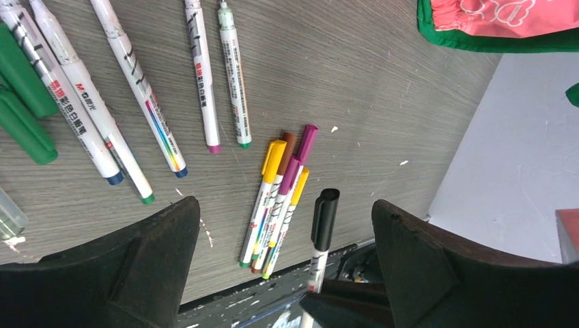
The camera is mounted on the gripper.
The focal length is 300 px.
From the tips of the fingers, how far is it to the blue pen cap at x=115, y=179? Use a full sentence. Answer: From the end effector fingertips to the blue pen cap at x=115, y=179 it is 11.1 centimetres.
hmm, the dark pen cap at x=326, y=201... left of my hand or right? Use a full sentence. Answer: Compared with the jaws, the dark pen cap at x=326, y=201 is off to the right.
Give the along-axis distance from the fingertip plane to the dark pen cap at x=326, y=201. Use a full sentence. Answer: The approach depth from the fingertips to the dark pen cap at x=326, y=201 is about 0.9 centimetres.
